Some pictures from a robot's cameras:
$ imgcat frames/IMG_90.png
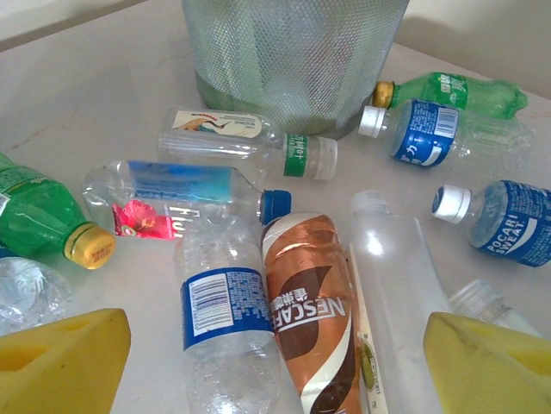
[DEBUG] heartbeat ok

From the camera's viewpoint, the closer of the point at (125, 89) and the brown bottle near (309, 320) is the brown bottle near (309, 320).
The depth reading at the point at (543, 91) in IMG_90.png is 19.2 in.
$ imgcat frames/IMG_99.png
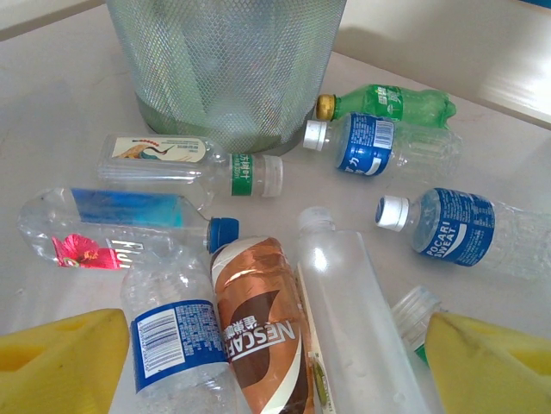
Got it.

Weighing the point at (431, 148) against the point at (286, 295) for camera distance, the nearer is the point at (286, 295).
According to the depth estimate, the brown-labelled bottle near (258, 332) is 8.1 in from the camera.
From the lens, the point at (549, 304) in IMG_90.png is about 10.7 in away.
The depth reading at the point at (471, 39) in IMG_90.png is 19.9 in.
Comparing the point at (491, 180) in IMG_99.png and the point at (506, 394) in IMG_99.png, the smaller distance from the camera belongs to the point at (506, 394) in IMG_99.png.
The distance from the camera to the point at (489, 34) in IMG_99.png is 18.4 in.
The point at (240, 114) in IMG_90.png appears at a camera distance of 12.3 in.
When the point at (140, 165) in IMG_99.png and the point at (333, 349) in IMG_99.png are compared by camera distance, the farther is the point at (140, 165) in IMG_99.png.
